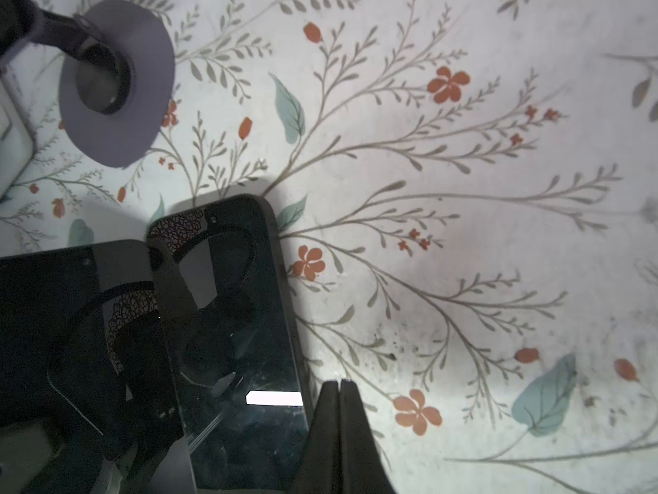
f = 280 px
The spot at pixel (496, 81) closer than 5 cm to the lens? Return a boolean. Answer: False
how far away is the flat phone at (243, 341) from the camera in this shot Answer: That's 13.0 cm.
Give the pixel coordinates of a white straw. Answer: I don't see a white straw.
